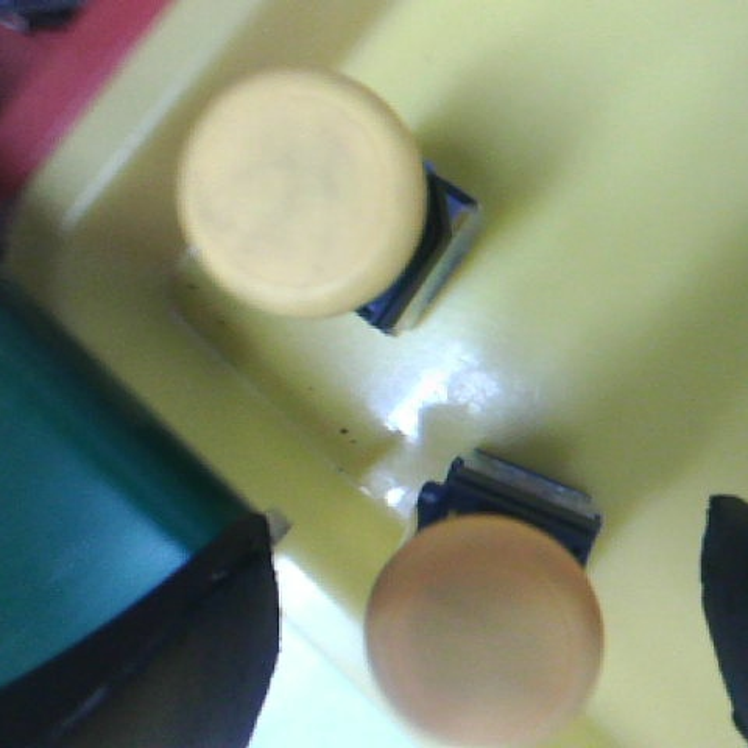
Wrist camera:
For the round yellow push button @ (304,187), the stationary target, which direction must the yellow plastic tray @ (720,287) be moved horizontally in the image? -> Left.
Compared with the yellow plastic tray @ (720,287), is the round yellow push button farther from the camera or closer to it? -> Closer.
